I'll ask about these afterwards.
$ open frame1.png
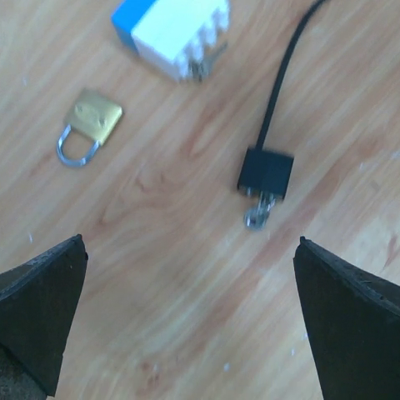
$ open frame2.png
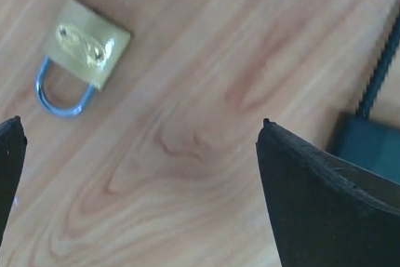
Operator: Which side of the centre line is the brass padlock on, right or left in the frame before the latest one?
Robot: left
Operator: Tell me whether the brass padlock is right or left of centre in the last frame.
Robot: left
